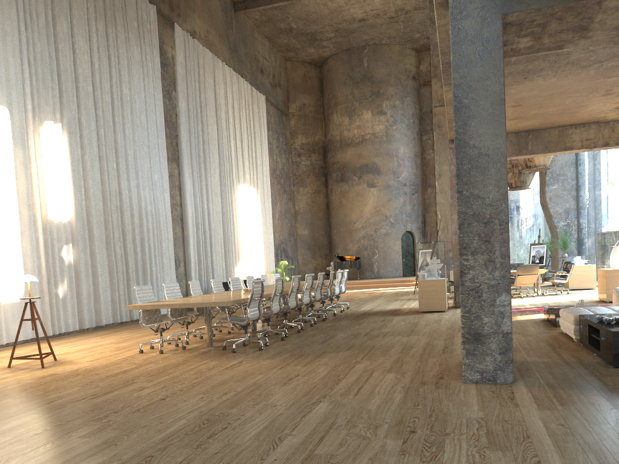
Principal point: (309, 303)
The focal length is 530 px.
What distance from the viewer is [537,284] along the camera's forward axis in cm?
1447

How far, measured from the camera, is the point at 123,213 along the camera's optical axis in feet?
43.1

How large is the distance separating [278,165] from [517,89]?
1754cm

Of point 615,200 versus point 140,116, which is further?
point 615,200

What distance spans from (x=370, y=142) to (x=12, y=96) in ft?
60.4

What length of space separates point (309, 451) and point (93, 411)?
2.35 meters

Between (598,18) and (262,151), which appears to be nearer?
(598,18)

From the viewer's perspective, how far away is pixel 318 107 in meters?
27.9

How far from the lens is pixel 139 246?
13.8m

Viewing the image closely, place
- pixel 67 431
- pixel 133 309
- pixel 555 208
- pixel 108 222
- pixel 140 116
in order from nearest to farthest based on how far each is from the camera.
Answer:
pixel 67 431, pixel 133 309, pixel 108 222, pixel 140 116, pixel 555 208

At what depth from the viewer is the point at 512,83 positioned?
27.4ft

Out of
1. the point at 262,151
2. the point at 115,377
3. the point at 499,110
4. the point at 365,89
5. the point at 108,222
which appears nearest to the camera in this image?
the point at 499,110

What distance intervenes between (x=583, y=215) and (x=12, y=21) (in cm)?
2339

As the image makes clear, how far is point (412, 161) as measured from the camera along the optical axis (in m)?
26.3

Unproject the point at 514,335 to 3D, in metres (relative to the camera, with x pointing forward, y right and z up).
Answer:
(7.75, 2.99, -0.46)

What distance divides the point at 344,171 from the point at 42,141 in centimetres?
1776

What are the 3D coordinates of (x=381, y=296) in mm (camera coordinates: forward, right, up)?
(17757, 2415, 229)

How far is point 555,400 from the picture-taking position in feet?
13.8

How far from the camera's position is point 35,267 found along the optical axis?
1041 cm

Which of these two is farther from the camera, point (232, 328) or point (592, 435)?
point (232, 328)

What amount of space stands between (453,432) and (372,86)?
81.5 feet

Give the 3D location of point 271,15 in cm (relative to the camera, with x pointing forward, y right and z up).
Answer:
(2191, -158, 1190)

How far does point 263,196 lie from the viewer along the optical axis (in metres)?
22.7
